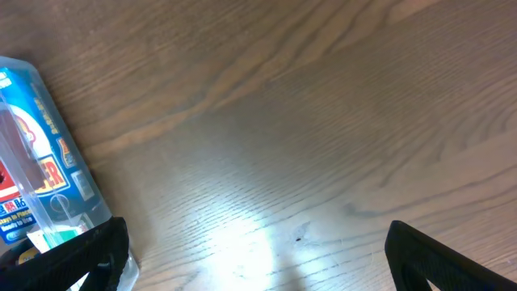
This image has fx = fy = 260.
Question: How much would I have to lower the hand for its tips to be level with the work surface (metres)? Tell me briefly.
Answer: The fingertips are 0.225 meters off the work surface.

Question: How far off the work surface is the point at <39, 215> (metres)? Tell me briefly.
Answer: Relative to the work surface, the height of the point at <39, 215> is 0.061 meters.

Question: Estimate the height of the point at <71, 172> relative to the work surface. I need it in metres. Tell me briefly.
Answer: The point at <71, 172> is 0.029 meters above the work surface.

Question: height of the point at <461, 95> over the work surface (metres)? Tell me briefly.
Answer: Relative to the work surface, the height of the point at <461, 95> is 0.000 meters.

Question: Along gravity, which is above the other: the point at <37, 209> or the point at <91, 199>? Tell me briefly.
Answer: The one that's higher is the point at <37, 209>.

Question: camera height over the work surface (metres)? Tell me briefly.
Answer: The camera is 0.311 meters above the work surface.

